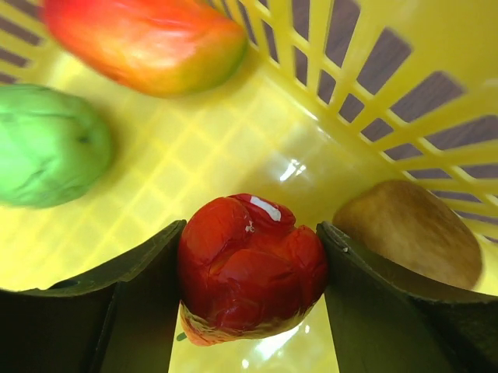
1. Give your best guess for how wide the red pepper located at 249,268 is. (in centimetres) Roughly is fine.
5
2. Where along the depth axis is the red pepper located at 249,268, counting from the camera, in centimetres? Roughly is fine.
10
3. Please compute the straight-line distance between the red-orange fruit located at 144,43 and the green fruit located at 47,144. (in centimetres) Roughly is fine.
7
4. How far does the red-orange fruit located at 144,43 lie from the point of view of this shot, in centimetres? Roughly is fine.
14
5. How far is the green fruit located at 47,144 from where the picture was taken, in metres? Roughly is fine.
0.14
